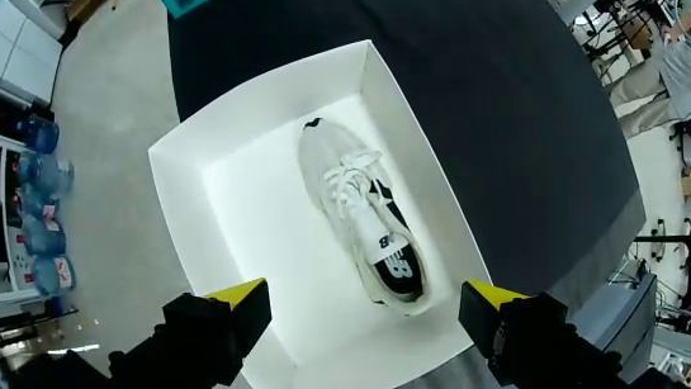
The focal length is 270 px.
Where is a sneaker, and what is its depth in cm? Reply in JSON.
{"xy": [361, 222], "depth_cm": 30.8}
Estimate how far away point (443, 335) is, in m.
0.300
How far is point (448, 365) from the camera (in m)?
0.382
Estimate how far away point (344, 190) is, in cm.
32.0
